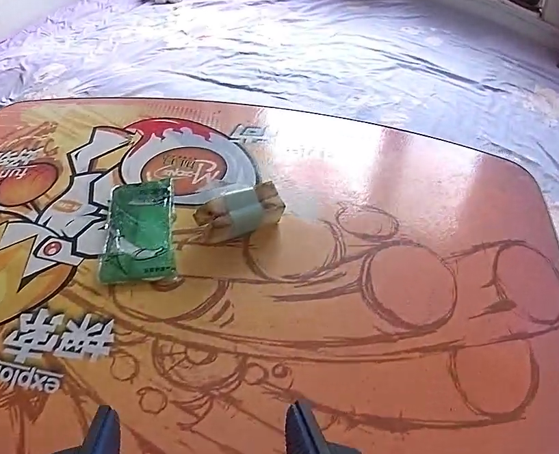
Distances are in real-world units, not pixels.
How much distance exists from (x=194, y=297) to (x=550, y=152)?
3.221 ft

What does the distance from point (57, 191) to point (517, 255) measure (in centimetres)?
33.7

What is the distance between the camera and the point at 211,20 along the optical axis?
1262 millimetres

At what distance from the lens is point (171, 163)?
1.026 feet

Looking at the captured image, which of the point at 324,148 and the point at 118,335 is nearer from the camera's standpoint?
the point at 118,335

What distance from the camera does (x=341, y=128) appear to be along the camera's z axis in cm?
35.8

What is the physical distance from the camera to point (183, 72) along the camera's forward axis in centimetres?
98.3

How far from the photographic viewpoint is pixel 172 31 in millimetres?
1194

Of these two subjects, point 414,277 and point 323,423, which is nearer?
point 323,423

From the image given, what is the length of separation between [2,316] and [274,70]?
0.916m

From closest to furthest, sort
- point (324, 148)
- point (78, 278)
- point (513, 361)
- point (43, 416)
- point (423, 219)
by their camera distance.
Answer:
point (43, 416) → point (513, 361) → point (78, 278) → point (423, 219) → point (324, 148)

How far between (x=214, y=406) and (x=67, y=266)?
0.131 meters

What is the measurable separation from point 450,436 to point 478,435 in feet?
0.054

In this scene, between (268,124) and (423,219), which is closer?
(423,219)

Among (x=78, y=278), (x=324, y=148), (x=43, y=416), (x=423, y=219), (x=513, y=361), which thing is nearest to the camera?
(x=43, y=416)

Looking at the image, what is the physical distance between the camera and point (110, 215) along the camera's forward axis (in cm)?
26.1

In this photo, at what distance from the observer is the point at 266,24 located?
1.226 meters

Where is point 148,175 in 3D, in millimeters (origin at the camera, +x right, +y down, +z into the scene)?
(-96, -40, 302)

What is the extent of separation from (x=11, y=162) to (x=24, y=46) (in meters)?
1.199

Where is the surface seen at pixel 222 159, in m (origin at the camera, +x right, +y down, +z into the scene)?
(-0.042, -0.052, 0.316)

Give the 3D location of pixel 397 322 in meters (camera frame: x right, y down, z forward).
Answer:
(0.065, 0.049, 0.218)

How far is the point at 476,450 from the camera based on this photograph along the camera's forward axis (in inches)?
6.58

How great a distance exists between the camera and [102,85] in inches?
37.08
